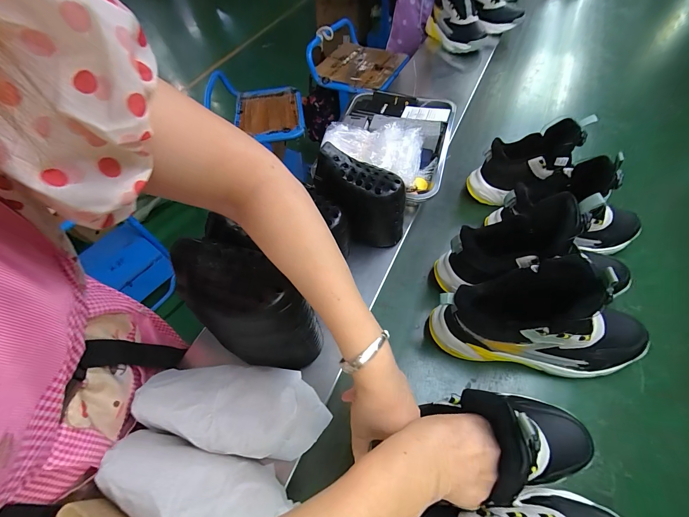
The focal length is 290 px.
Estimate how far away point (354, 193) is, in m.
0.462
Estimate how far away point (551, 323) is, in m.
0.342
